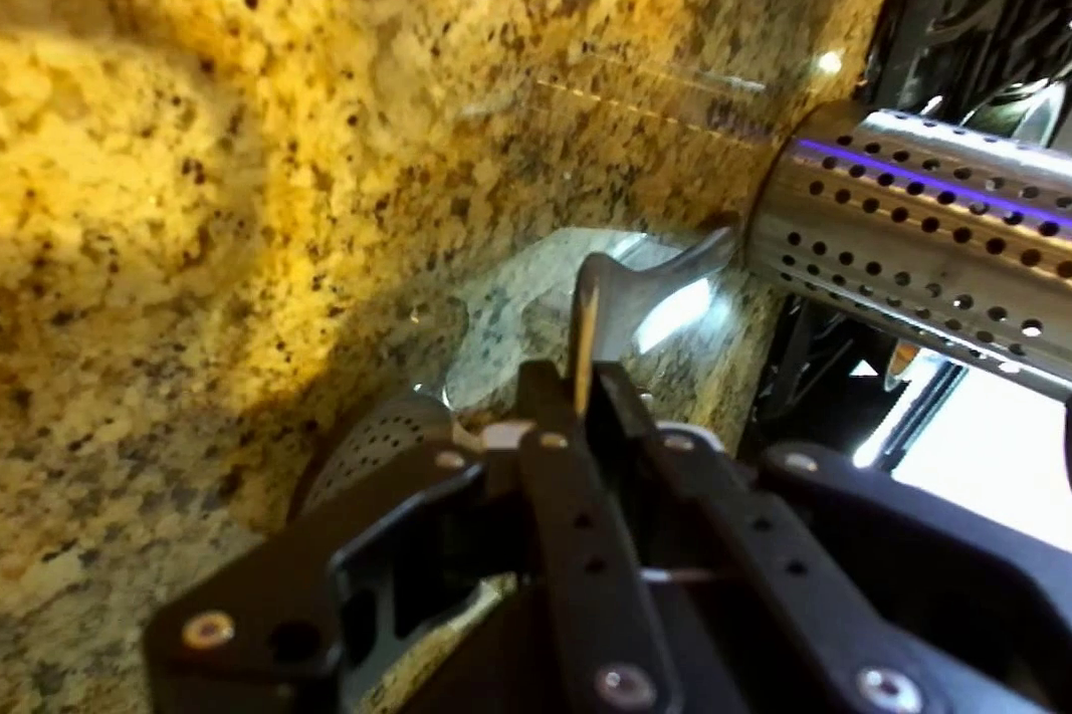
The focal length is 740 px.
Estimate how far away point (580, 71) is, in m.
0.264
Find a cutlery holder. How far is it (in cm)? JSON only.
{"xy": [912, 226], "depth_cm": 38.6}
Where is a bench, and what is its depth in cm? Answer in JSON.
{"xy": [48, 243], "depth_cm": 16.0}
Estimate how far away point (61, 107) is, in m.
0.150
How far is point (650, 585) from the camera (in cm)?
9.5
